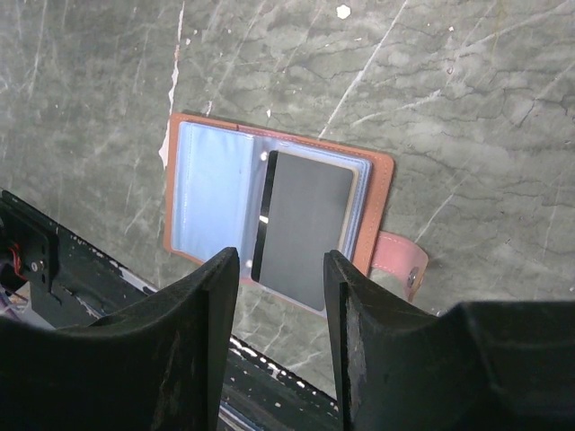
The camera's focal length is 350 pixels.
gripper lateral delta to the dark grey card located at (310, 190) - right 1.2 cm
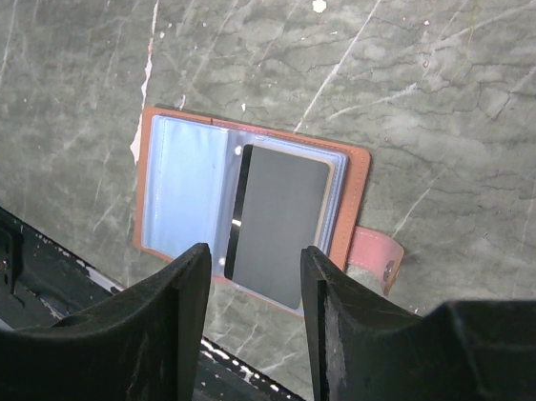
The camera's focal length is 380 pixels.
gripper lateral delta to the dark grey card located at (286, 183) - right 1.2 cm
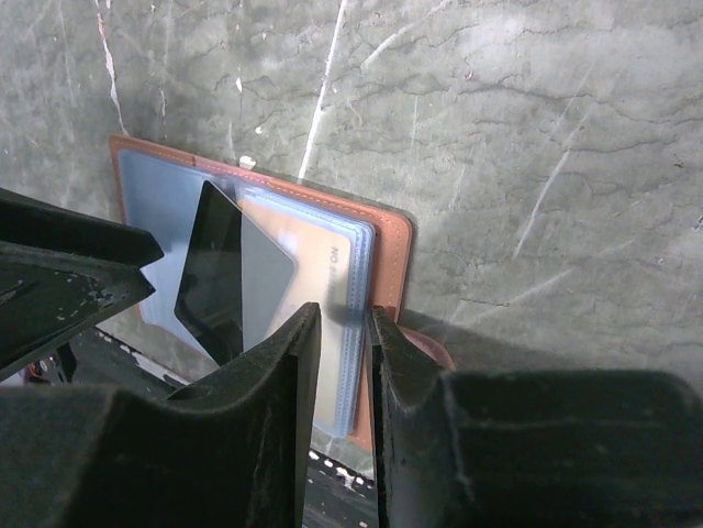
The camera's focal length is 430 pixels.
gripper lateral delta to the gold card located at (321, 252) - left 1.0 cm
